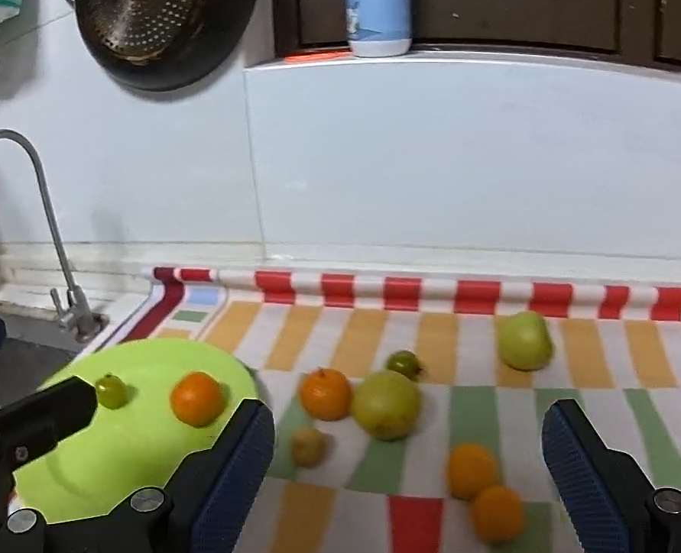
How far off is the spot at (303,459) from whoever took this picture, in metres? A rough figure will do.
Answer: 0.30 metres
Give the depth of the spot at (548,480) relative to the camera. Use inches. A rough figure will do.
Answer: 11 inches
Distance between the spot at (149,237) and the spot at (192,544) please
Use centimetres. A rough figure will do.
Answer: 53 centimetres
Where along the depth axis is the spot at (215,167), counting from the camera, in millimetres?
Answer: 480 millimetres
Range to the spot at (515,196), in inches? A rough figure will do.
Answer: 16 inches
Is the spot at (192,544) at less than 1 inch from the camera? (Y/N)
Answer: N
